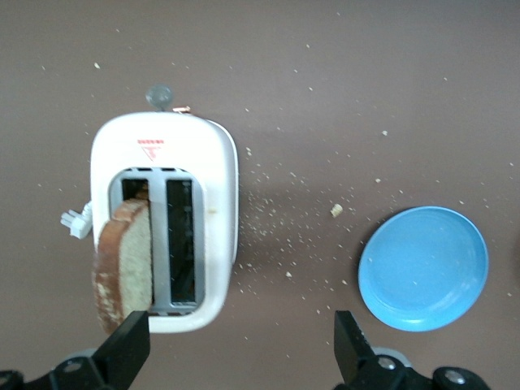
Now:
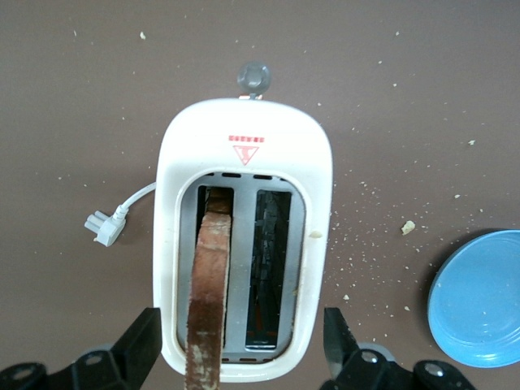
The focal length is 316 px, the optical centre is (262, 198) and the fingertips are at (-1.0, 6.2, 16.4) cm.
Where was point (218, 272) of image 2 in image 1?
[116, 234]
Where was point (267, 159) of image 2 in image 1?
[168, 156]
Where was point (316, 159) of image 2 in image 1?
[207, 153]
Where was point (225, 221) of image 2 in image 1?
[137, 203]
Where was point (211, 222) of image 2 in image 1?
[127, 204]
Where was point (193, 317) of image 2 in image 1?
[97, 264]
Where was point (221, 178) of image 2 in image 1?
[138, 172]
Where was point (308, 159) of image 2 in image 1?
[200, 154]
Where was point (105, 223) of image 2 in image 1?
[75, 218]
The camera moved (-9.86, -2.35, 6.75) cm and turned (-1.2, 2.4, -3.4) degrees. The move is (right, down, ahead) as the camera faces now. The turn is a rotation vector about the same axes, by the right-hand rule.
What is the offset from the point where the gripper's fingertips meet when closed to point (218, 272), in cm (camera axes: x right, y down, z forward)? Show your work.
Same point in image 1: (116, 234)
Lens distortion: small
With the camera's turn undone = (116, 234) rotated by (1.2, -2.4, 3.4) degrees = (98, 219)
Shift in x = 98 - 218 = -120 px
Pixels from centre = 98 - 262 = -164 px
Depth = (focal length * move right - pixels from centre * move ahead) / shift = (316 * (-9.86) - (-164) * 6.75) / (-120) = (-3115.76 - (-1107)) / (-120) = -2008.76 / (-120) = 16.7 cm
Right of the camera = (x - centre x) * depth / focal length = (218 - 262) * 16.7 / 316 = -2.3 cm
Down from the camera = (y - centre y) * depth / focal length = (272 - 198) * 16.7 / 316 = 3.9 cm
From the fingertips = (right, down, depth) - fingertips = (-2.3, 3.9, 16.7) - (-1.0, 6.2, 16.4) = (-1.3, -2.3, 0.3) cm
Between the fingers? no
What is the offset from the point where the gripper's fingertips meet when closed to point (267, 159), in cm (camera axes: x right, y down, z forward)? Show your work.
Same point in image 1: (168, 156)
Lens distortion: small
With the camera's turn undone = (168, 156) rotated by (1.2, -2.4, 3.4) degrees = (156, 143)
Shift in x = 156 - 267 = -111 px
Pixels from centre = 156 - 262 = -106 px
Depth = (focal length * move right - pixels from centre * move ahead) / shift = (316 * (-9.86) - (-106) * 6.75) / (-111) = (-3115.76 - (-715.5)) / (-111) = -2400.26 / (-111) = 21.6 cm
Right of the camera = (x - centre x) * depth / focal length = (267 - 262) * 21.6 / 316 = 0.3 cm
Down from the camera = (y - centre y) * depth / focal length = (159 - 198) * 21.6 / 316 = -2.7 cm
From the fingertips = (right, down, depth) - fingertips = (0.3, -2.7, 21.6) - (-1.0, 6.2, 16.4) = (1.3, -8.9, 5.2) cm
Between the fingers? no
